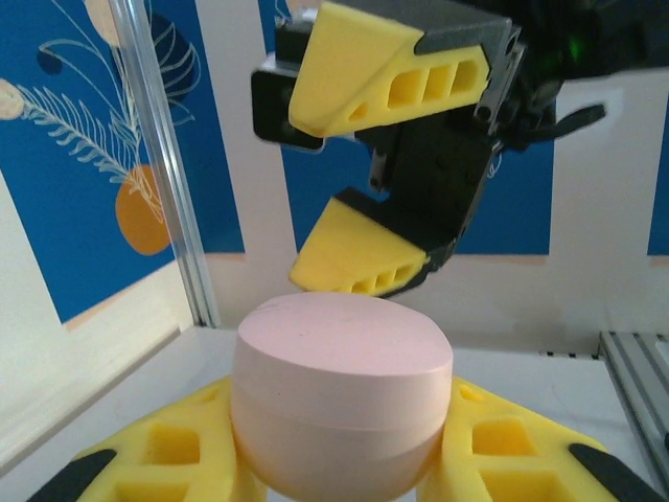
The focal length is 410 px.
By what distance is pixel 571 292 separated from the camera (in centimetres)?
62.1

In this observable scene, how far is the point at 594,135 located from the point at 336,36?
55.6 centimetres

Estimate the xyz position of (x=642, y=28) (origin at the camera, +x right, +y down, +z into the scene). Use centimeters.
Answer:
(13.9, -10.0, 18.5)

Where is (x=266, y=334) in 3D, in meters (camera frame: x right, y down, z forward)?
(-0.012, 0.014, 0.070)

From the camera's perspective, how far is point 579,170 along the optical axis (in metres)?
0.562

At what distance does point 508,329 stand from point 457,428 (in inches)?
26.52

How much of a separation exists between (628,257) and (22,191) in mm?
841

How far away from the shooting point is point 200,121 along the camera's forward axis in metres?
0.733

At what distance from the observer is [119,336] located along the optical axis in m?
0.686

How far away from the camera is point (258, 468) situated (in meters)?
0.064

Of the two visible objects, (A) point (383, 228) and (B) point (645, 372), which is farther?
(B) point (645, 372)

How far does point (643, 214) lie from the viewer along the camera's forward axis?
0.554 metres

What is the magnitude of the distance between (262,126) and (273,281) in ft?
1.952

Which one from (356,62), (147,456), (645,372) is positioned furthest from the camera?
(645,372)

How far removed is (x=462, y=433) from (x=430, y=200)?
14.8 centimetres

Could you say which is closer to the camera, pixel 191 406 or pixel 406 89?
pixel 191 406

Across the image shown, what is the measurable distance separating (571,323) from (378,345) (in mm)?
682

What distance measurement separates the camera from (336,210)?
0.206 metres

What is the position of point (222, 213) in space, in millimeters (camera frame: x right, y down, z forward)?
(-216, -70, 785)

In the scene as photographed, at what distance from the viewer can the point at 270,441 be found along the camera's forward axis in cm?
6.1

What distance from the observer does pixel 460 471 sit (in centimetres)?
5.5

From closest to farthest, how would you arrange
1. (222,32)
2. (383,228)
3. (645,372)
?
(383,228) < (645,372) < (222,32)

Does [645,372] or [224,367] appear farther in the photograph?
[224,367]
